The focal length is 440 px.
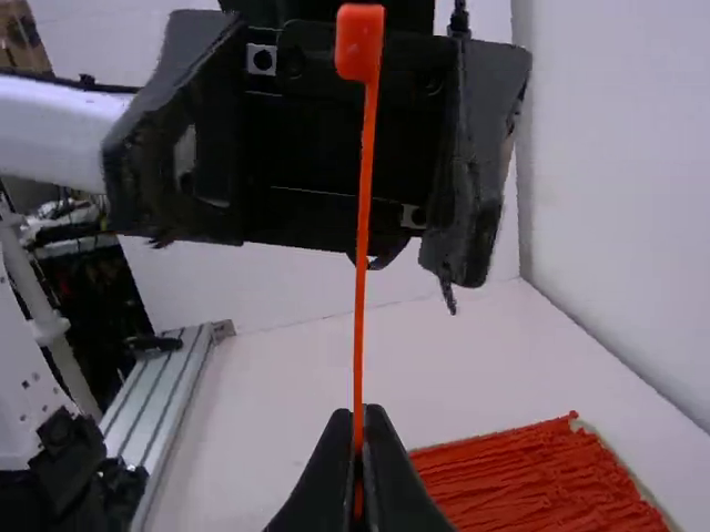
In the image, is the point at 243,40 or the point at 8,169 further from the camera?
the point at 8,169

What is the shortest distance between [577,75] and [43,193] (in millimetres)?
1792

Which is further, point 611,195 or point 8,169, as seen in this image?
point 611,195

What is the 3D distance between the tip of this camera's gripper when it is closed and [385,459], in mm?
27

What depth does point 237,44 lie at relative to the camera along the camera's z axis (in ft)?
0.376

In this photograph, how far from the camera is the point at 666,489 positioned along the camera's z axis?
45.1 cm

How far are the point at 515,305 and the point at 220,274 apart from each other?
1.886ft

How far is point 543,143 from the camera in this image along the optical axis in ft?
2.609

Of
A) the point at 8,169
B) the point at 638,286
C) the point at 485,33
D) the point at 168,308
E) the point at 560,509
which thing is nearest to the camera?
the point at 8,169

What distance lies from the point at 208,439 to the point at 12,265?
2.351 feet

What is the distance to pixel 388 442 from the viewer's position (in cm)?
7.4

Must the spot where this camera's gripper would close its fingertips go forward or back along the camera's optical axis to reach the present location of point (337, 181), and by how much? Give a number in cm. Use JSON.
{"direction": "forward", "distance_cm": 5.3}

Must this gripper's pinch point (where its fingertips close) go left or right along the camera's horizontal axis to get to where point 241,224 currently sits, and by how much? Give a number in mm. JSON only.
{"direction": "left", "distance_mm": 37}

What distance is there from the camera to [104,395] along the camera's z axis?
166.9 centimetres

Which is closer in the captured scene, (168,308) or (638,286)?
(638,286)

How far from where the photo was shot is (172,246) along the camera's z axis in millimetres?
820

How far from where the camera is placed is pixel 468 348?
0.730 m

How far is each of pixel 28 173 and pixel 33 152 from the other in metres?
0.015

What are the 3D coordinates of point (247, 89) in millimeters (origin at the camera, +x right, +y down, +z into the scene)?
(-33, -56, 134)

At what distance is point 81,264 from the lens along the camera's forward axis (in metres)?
1.664

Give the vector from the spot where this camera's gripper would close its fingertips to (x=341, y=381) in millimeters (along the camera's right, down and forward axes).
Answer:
(-25, 143, 606)

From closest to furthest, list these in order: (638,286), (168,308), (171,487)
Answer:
(171,487)
(638,286)
(168,308)

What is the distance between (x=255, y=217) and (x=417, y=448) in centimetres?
48.1

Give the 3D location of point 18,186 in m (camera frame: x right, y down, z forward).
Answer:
(-1.154, -0.288, 1.470)

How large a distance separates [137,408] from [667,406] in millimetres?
742

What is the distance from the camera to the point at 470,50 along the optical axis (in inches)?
4.57

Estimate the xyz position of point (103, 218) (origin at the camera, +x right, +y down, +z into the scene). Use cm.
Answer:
(-96.9, -20.0, 165.5)
